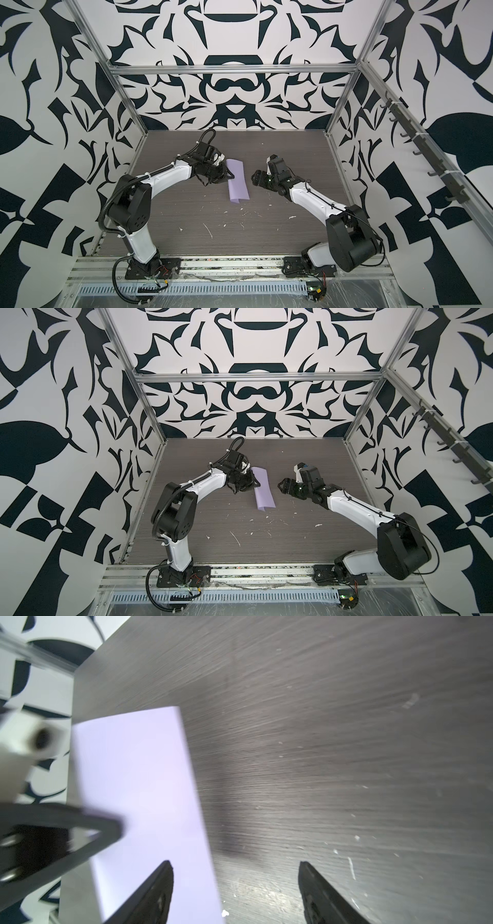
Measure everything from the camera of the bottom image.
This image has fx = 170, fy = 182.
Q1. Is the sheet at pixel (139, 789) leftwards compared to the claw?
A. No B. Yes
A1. B.

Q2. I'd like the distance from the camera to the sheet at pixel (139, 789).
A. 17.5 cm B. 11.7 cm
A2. A.

